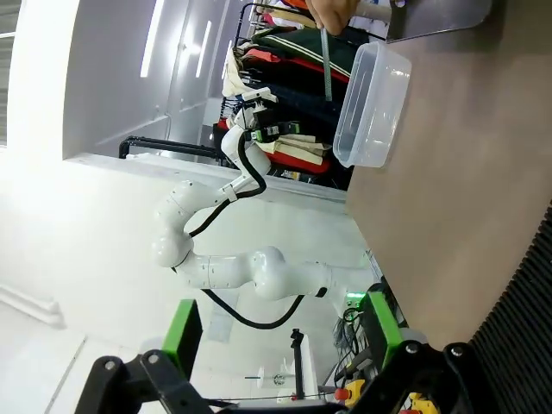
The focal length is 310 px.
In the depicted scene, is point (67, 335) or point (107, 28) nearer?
point (107, 28)

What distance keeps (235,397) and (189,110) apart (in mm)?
4385

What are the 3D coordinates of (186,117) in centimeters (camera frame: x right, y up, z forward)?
(-151.2, 162.7, 491.1)

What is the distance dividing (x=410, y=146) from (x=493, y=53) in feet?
0.99

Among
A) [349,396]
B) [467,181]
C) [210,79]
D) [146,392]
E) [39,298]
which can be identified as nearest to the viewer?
[146,392]

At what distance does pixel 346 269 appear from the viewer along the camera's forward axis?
996 mm

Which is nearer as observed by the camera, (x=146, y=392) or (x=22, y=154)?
(x=146, y=392)

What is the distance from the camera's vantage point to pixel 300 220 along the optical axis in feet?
6.85

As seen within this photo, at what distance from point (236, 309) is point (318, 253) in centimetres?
79.8

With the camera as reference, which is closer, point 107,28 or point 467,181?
point 467,181

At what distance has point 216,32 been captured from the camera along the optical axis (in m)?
5.18

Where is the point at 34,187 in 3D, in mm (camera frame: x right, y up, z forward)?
(-1940, 216, 1947)

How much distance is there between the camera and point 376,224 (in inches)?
29.92

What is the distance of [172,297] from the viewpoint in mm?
2343

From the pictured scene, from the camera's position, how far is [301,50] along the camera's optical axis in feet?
5.38

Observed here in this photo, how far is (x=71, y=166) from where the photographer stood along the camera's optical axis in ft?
6.23

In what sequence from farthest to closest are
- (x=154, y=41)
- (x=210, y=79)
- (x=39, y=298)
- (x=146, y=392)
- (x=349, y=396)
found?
(x=210, y=79), (x=154, y=41), (x=39, y=298), (x=349, y=396), (x=146, y=392)

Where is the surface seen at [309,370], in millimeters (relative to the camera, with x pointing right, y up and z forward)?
(132, -636, 1159)

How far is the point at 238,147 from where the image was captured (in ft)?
2.77

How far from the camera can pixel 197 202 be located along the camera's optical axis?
37.17 inches

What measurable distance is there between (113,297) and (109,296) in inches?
1.79

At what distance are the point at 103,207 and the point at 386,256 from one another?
80.31 inches

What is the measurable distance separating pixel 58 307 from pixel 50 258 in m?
0.61
